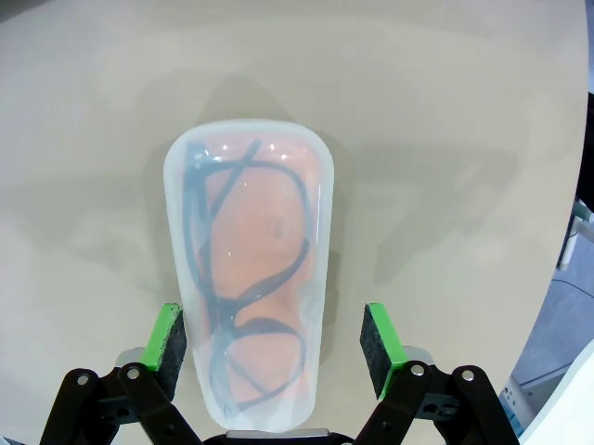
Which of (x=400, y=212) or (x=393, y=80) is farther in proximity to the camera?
(x=400, y=212)

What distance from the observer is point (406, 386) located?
8.8 centimetres

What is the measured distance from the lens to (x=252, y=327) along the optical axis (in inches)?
5.50

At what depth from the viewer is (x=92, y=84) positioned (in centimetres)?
11.4

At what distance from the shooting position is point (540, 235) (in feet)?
0.549

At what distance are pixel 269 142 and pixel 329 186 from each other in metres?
0.029

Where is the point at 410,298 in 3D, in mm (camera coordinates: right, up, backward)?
(62, -38, -174)

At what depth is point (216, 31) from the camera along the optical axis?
0.368ft

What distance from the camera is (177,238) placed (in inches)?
4.94

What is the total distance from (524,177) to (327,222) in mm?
115

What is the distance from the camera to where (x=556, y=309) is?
151.9 centimetres

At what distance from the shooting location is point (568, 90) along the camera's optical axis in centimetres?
13.1

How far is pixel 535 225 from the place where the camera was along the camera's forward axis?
16.4cm

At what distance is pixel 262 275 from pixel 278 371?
0.053 meters

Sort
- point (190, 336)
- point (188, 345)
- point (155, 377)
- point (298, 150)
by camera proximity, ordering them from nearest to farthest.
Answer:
point (155, 377) → point (298, 150) → point (190, 336) → point (188, 345)

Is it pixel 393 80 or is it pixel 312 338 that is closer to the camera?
pixel 393 80

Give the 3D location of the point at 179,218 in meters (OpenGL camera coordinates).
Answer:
(-0.045, 0.004, -0.122)

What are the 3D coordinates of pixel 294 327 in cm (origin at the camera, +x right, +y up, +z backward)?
(-0.1, -4.3, -14.3)

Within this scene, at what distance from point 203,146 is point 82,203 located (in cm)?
7.4

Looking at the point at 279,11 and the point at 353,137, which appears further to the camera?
the point at 353,137

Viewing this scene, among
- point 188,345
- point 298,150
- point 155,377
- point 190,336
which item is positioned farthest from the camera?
point 188,345

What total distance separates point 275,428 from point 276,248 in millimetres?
115
